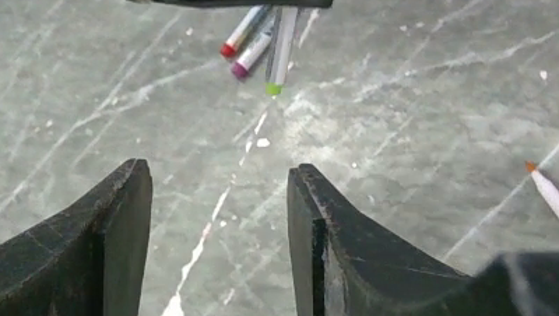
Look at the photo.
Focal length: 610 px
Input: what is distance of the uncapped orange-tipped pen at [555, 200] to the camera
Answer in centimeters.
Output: 32.4 cm
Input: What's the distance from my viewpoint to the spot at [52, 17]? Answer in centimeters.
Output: 56.0 cm
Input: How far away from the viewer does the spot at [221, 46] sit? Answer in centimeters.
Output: 46.3 cm
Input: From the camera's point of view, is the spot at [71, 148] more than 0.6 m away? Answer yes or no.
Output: no
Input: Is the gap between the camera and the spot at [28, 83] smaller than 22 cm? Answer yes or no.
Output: no
